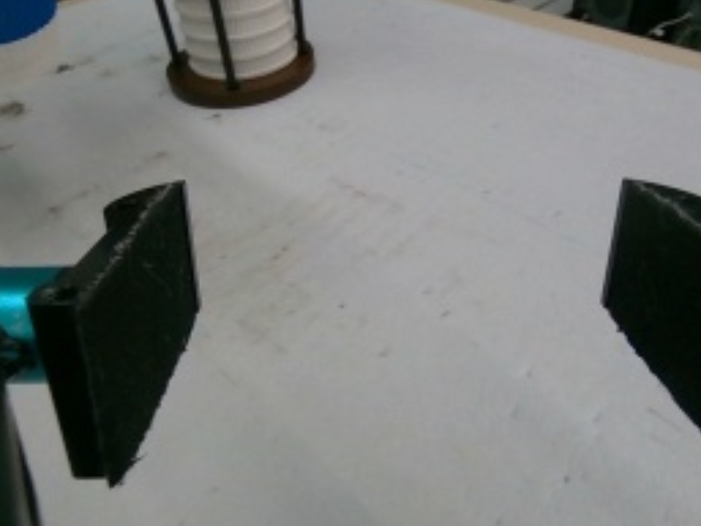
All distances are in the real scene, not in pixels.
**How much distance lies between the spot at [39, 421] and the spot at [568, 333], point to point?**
approximately 208 millimetres

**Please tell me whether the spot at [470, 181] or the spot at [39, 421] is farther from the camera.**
the spot at [470, 181]

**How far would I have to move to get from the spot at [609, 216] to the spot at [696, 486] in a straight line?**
approximately 136 millimetres

